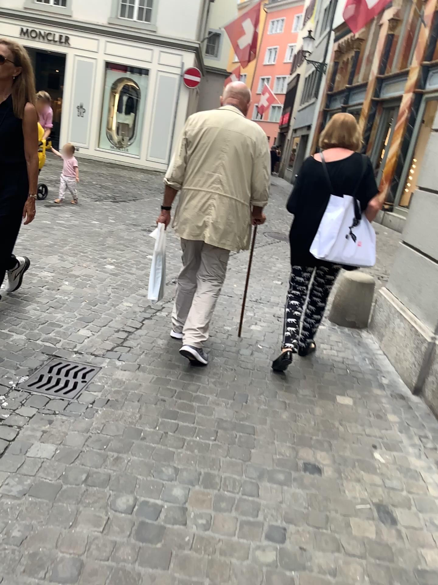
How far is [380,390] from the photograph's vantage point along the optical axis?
9.75 feet

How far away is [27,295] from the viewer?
11.5 feet

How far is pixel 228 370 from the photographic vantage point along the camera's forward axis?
2.98 meters

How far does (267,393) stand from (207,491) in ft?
3.00

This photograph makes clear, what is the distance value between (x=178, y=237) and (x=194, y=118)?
0.69 meters

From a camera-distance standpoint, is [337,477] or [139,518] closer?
[139,518]

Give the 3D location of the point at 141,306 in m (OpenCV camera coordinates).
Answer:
(-0.60, 0.16, 3.80)

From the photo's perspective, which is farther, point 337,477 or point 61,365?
point 61,365

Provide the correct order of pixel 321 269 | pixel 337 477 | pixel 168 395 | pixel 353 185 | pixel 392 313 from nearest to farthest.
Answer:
1. pixel 337 477
2. pixel 168 395
3. pixel 353 185
4. pixel 321 269
5. pixel 392 313

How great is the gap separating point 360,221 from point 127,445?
179cm

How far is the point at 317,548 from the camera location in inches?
67.9

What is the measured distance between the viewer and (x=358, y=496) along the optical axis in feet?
6.64

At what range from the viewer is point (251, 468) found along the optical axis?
2100 mm

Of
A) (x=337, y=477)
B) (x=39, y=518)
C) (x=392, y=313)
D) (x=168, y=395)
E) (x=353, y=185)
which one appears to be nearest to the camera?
(x=39, y=518)

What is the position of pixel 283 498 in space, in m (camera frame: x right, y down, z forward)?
(0.26, 0.85, 1.94)

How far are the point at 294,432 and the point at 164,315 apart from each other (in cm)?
156

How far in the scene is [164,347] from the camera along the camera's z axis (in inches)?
125

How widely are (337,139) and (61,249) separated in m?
2.98

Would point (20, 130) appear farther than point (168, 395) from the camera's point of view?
Yes

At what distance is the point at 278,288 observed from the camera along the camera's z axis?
4879 mm

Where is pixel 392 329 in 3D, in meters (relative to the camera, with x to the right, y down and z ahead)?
(1.22, 0.30, 3.39)

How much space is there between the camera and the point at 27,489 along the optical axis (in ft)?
5.97

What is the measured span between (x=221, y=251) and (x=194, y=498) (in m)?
1.52
